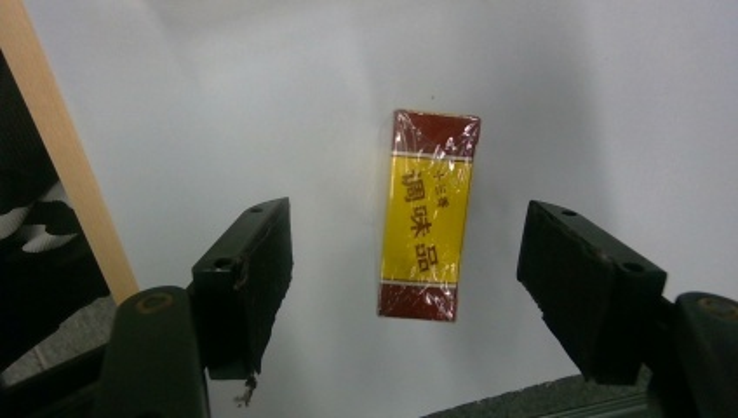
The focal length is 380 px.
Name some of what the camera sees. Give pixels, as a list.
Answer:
- red-and-yellow packet (427, 215)

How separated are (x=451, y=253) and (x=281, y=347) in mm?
180

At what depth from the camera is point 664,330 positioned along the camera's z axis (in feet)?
0.217

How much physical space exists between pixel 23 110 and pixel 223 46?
14.4 cm

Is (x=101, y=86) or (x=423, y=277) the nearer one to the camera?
(x=423, y=277)

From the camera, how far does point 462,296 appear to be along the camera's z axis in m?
0.242

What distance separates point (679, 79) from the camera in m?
0.216

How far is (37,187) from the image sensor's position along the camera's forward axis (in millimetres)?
262

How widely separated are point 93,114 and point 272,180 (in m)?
0.109

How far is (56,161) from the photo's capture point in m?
0.239

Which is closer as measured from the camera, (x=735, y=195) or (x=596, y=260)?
(x=596, y=260)

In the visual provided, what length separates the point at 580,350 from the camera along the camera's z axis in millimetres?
77

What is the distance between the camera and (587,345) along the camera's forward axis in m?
0.074

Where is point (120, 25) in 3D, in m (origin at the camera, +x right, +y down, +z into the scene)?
(-0.137, -0.102, 0.208)

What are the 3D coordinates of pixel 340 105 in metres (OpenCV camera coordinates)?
(-0.016, -0.059, 0.217)

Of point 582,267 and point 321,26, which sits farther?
point 321,26

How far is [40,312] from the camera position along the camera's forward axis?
373 mm

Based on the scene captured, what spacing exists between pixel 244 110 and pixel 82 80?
9.3cm
